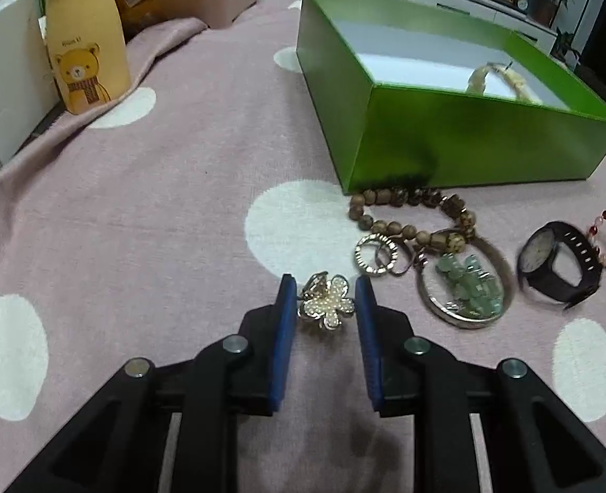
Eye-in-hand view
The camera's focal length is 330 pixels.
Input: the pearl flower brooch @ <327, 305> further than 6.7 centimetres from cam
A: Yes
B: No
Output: A: Yes
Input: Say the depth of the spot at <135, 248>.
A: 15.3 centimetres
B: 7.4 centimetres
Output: A: 15.3 centimetres
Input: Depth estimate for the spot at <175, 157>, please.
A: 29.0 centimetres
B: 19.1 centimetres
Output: B: 19.1 centimetres
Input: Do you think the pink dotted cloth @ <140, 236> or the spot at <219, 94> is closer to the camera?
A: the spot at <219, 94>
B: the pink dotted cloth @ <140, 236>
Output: B: the pink dotted cloth @ <140, 236>
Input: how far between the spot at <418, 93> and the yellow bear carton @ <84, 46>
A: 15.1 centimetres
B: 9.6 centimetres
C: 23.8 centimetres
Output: C: 23.8 centimetres
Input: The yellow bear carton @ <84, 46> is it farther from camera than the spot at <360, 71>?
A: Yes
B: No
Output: A: Yes
